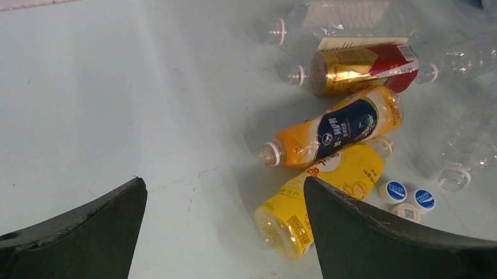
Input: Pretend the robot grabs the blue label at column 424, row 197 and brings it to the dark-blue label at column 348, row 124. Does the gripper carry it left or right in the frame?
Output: Left
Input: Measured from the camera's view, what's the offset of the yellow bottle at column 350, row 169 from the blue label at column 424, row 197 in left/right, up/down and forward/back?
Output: Left: 10.7 centimetres, up: 3.8 centimetres, back: 2.3 centimetres
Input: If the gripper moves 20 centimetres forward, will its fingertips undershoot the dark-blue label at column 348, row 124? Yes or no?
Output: No
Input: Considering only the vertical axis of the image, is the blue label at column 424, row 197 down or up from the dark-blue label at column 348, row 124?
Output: Down
